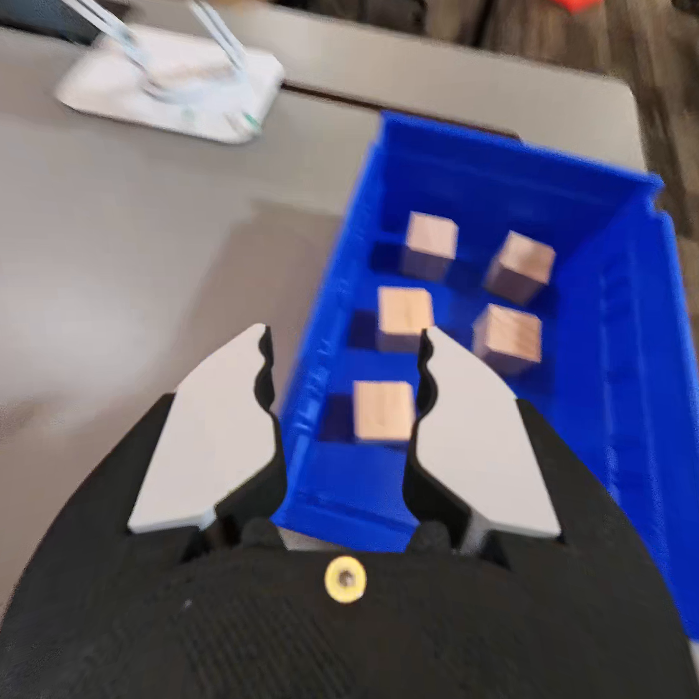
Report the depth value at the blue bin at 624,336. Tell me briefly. The blue bin at 624,336 sits 0.239 metres from the camera.
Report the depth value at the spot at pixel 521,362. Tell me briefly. The spot at pixel 521,362 sits 0.261 metres from the camera.
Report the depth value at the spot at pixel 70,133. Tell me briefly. The spot at pixel 70,133 sits 0.366 metres from the camera.
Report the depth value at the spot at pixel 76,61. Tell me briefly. The spot at pixel 76,61 sits 0.412 metres from the camera.
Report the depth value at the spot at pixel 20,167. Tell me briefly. The spot at pixel 20,167 sits 0.343 metres from the camera.
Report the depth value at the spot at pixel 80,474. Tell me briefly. The spot at pixel 80,474 sits 0.241 metres from the camera.
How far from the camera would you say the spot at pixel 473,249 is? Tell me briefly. The distance from the camera to the spot at pixel 473,249 is 0.339 metres.
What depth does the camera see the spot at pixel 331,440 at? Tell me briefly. Measured from the camera, the spot at pixel 331,440 is 0.260 metres away.
